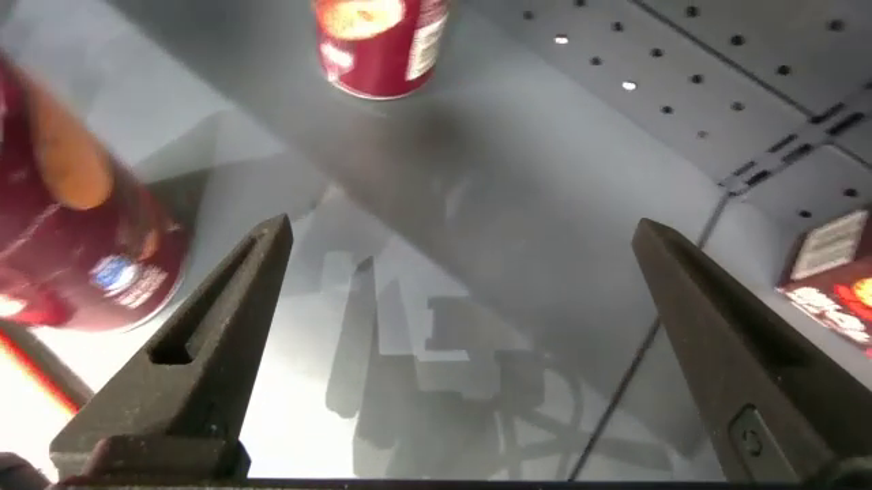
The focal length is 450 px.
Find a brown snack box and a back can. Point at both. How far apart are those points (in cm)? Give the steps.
Brown snack box: pixel (831, 272), depth ≈ 22.4 cm
Back can: pixel (382, 48), depth ≈ 22.8 cm
Offset across the image ≈ 25.5 cm
Depth offset = 22.8 − 22.4 = 0.4 cm
Distance = √(offset across the image² + depth offset²) = √(25.5² + 0.4²) = 25.5 cm
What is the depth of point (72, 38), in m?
0.252
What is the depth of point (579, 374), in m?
0.213
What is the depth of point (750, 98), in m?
0.247
